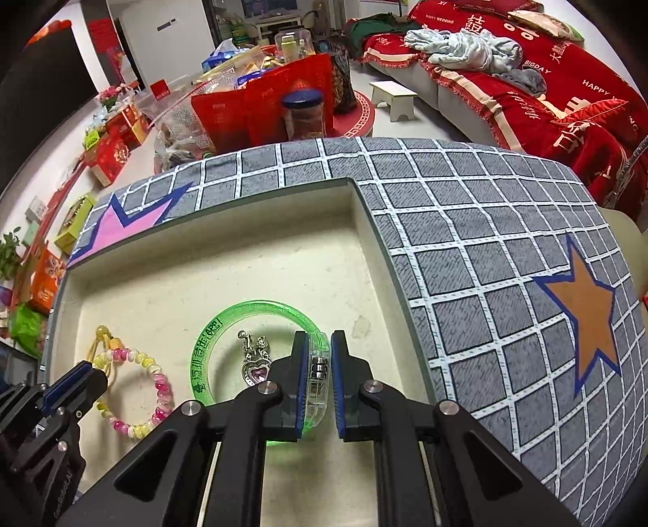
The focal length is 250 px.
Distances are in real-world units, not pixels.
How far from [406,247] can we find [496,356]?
0.323ft

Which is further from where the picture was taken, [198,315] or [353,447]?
[198,315]

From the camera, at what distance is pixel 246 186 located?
0.726 ft

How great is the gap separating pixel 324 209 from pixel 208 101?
1.628 feet

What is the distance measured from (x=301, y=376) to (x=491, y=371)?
0.122m

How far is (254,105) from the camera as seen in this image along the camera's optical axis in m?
0.419

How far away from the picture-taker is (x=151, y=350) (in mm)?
144

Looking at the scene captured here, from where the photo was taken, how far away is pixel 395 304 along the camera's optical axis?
0.123 metres

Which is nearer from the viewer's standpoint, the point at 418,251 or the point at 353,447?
the point at 353,447

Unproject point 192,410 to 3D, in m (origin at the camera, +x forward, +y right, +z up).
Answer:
(0.061, -0.037, -0.040)

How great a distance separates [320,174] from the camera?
8.55 inches

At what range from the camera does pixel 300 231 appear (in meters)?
0.176

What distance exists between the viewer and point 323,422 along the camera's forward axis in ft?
0.383

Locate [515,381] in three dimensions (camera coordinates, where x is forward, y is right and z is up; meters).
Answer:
(0.112, 0.128, -0.067)

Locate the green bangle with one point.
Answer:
[226, 324]

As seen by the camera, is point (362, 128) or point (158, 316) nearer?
point (158, 316)

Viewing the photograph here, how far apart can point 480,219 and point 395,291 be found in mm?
125

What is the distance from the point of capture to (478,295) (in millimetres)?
144
